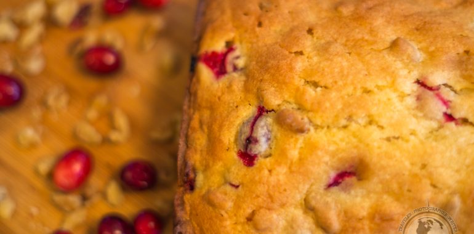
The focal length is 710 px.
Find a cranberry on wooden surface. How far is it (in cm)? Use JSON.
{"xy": [72, 170], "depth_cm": 27.2}
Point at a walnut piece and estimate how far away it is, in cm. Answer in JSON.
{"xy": [293, 121], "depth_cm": 22.3}
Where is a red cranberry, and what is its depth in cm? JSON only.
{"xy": [251, 140], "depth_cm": 22.6}
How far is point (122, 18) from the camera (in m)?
0.306
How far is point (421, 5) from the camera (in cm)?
23.5
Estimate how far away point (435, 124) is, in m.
0.218
